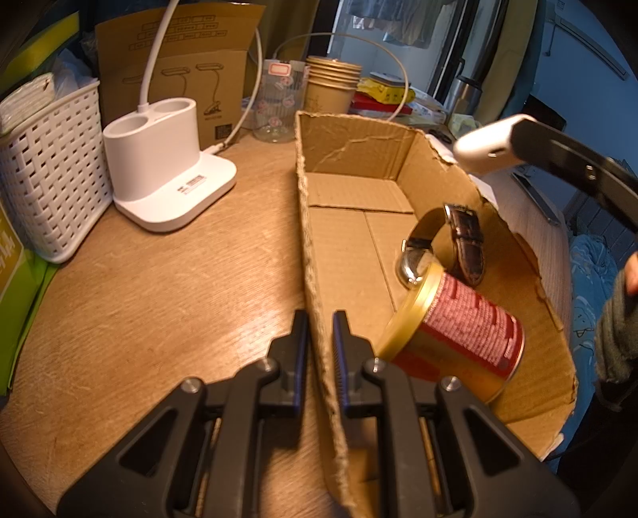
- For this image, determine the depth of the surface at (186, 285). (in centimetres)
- 13.6 centimetres
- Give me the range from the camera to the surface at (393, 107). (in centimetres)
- 42.3 centimetres
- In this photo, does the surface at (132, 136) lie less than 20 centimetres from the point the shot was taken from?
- yep
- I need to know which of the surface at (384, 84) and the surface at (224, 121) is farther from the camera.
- the surface at (384, 84)
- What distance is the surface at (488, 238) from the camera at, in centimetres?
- 13.6 centimetres
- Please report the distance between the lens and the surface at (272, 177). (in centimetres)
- 22.5 centimetres
